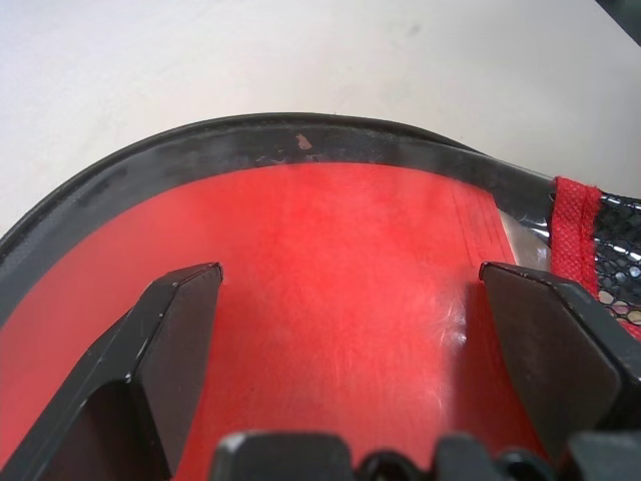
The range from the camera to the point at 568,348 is 6.8 cm.
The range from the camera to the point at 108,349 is 6.2 cm.
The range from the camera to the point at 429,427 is 8.8 cm.
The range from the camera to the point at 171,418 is 6.7 cm.
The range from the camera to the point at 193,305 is 8.2 cm.
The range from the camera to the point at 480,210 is 12.0 cm.
